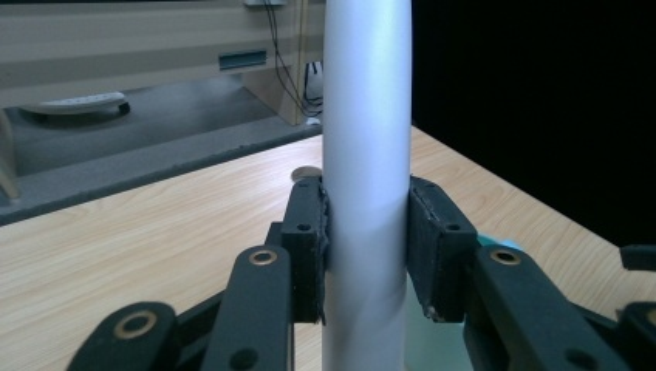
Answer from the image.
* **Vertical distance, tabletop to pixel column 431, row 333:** 2.4 inches
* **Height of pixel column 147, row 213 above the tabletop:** 0.0 inches
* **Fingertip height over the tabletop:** 7.8 inches
